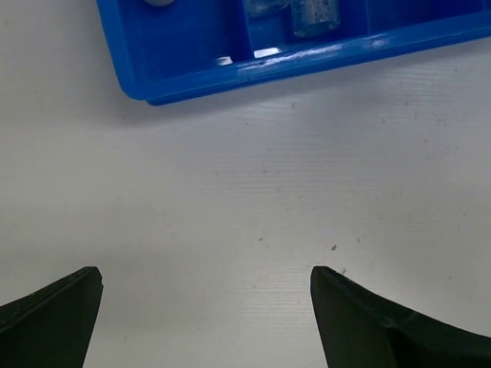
**The blue tray located at column 184, row 49 — left of the gripper or not?
(A) Yes (B) No**
A

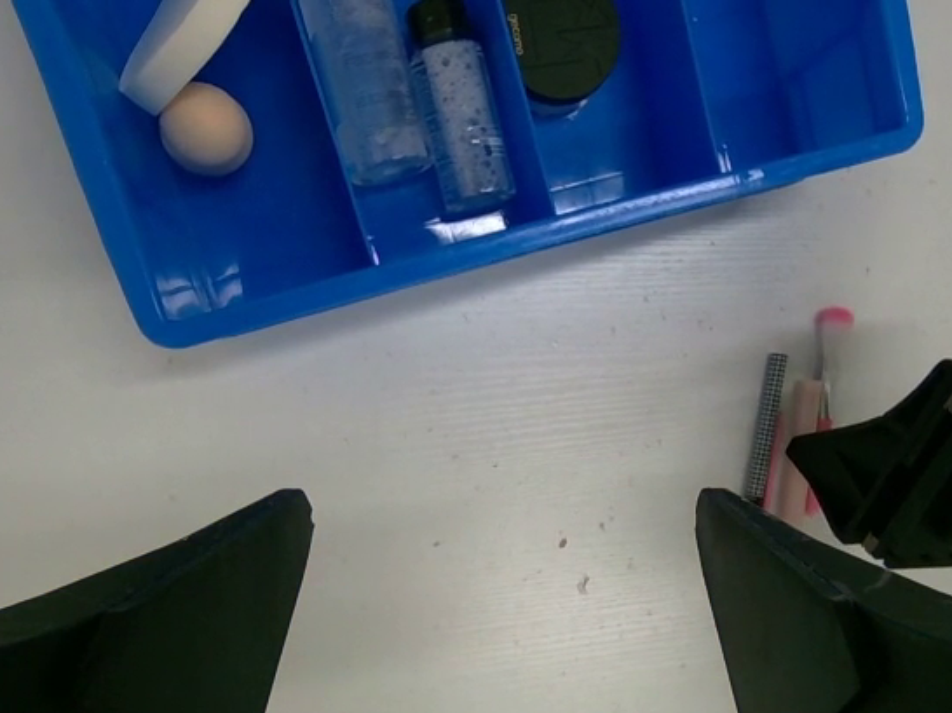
**The blue tray located at column 731, row 100 — left of the gripper or not?
(A) Yes (B) No**
B

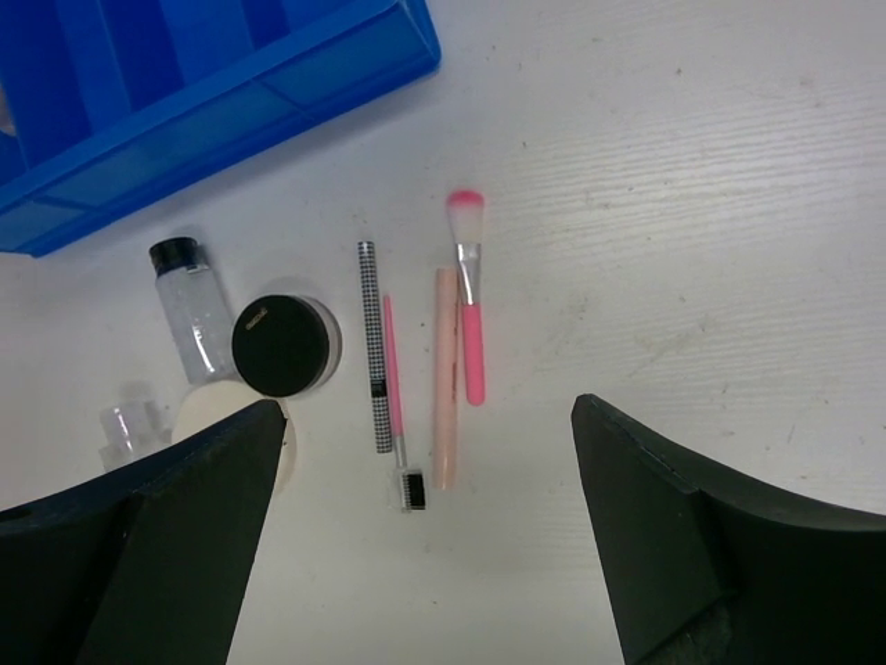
**The pink brush located at column 465, row 204 — left of the gripper or not?
(A) No (B) Yes**
A

